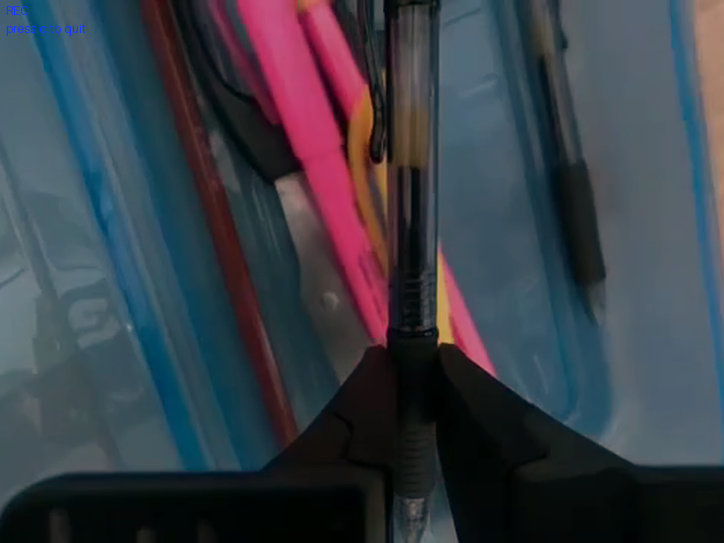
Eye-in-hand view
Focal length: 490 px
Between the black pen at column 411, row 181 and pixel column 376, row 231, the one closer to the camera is the black pen at column 411, row 181.
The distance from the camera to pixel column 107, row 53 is 11.1 cm.
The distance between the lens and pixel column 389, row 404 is 7.6 cm.
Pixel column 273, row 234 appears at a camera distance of 12.7 cm.
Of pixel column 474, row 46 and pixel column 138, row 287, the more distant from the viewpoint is pixel column 474, row 46.
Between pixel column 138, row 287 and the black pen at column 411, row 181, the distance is 7.3 cm.
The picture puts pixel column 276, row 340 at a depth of 13.1 cm.
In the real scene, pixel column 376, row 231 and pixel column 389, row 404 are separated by 5.2 cm, point to point.
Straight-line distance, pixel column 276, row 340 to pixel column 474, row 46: 10.3 cm.
